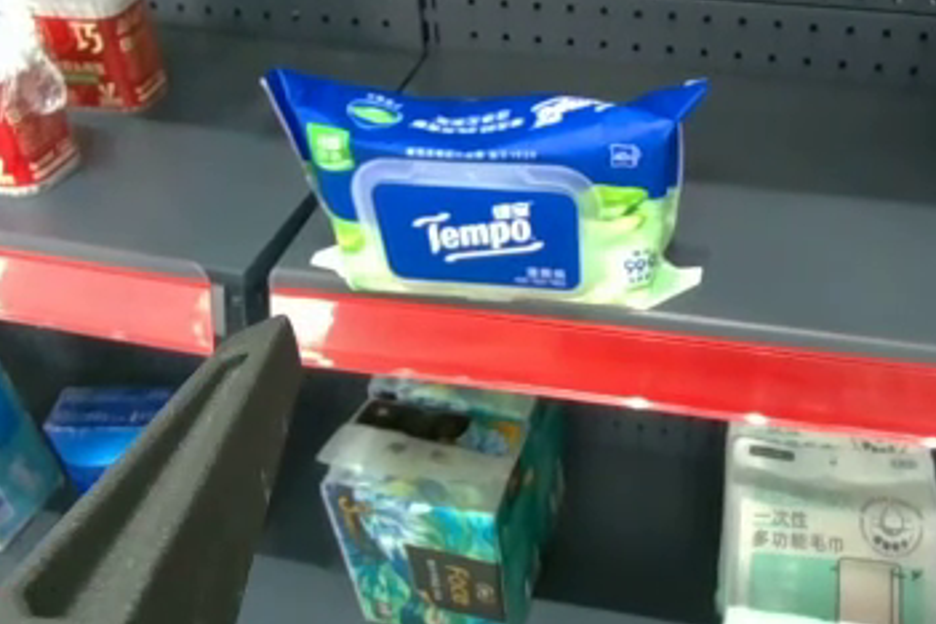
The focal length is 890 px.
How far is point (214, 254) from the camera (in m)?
0.454
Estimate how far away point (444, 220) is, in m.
0.396
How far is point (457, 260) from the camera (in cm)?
41.0
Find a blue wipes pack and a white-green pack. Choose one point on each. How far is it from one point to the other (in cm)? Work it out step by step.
Blue wipes pack: pixel (500, 196), depth ≈ 38.3 cm
White-green pack: pixel (830, 582), depth ≈ 69.5 cm
Gap in the image plane ≈ 33.0 cm
Depth gap = 69.5 − 38.3 = 31.2 cm
Total distance = √(gap in the image plane² + depth gap²) = √(33.0² + 31.2²) = 45.4 cm
